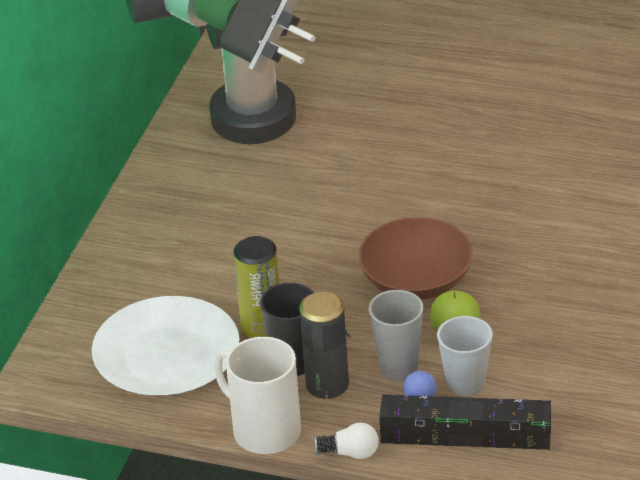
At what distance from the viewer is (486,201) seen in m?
3.323

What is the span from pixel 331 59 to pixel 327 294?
0.683m

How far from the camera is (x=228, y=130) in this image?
3.439 metres

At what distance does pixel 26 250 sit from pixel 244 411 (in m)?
0.623

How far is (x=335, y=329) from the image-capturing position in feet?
9.760

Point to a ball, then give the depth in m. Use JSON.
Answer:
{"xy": [420, 384], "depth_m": 3.005}

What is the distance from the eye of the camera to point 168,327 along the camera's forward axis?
315.8 cm

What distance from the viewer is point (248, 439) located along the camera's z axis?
9.748ft

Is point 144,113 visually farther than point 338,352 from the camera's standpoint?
Yes

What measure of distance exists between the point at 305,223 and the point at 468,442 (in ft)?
1.558

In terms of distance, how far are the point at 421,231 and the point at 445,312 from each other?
18.8cm

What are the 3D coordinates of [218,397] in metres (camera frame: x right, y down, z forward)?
(-0.124, 0.193, 3.059)

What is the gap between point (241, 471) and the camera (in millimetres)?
3951

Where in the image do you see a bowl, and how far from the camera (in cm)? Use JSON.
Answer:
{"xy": [416, 256], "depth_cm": 323.5}

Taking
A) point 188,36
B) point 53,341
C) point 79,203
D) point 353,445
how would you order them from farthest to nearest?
1. point 188,36
2. point 79,203
3. point 53,341
4. point 353,445

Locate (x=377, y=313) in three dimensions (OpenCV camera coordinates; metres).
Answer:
(0.070, 0.089, 3.043)

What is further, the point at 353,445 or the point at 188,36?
the point at 188,36

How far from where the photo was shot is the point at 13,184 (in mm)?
3366

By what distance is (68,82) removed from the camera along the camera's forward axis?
11.479 feet
